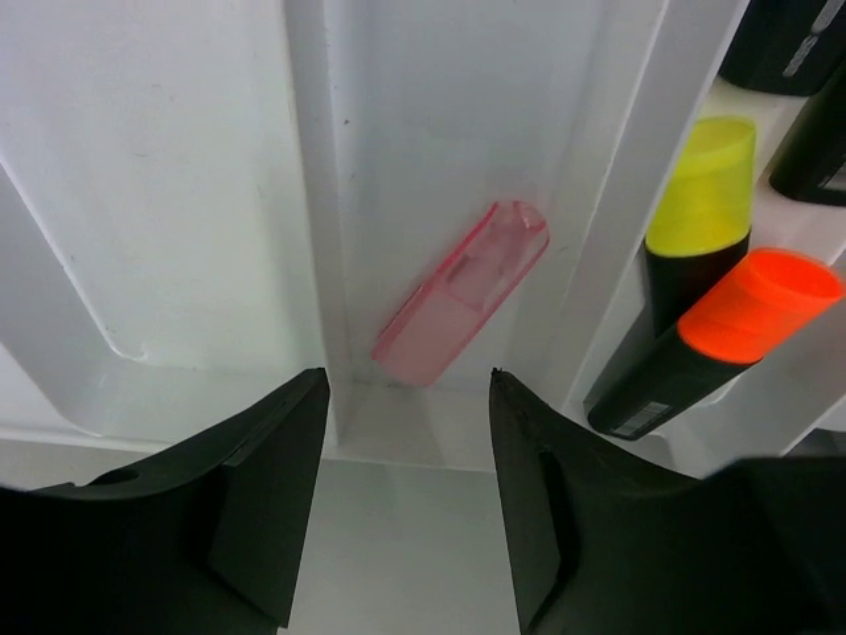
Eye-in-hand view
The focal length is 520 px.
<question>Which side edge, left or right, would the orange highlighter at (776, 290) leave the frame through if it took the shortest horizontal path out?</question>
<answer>right</answer>
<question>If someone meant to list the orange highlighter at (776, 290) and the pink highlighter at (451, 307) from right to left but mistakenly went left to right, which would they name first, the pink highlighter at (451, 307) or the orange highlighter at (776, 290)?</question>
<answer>the pink highlighter</answer>
